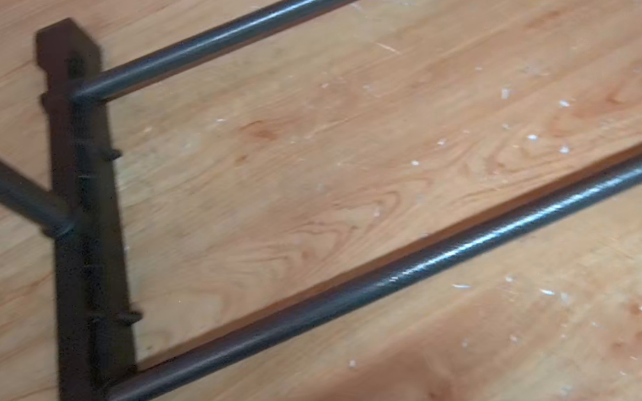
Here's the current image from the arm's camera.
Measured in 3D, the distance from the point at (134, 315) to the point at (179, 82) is 15.1 cm.
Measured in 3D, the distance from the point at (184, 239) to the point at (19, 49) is 22.8 cm.
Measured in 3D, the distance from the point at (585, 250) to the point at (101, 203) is 25.6 cm.
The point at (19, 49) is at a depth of 40.3 cm.
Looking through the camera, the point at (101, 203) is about 28.5 cm away.
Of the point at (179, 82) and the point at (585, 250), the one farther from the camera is the point at (179, 82).
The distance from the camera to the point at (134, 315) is 25.6 cm.
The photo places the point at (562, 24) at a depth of 26.8 cm.
